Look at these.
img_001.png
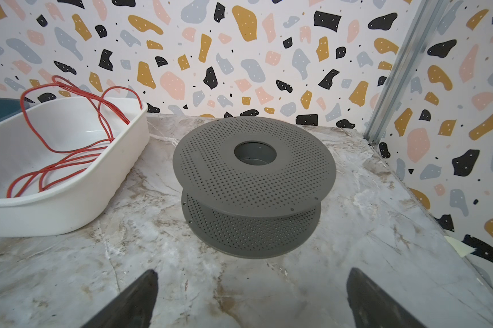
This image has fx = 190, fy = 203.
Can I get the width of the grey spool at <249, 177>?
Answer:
The grey spool at <249, 177>: about 6.0 inches.
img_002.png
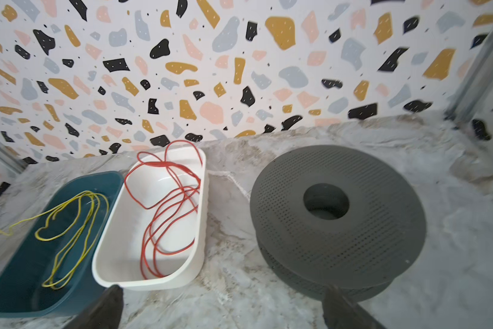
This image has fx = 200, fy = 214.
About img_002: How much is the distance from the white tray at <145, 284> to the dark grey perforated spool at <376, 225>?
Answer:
The distance is about 11.1 inches.
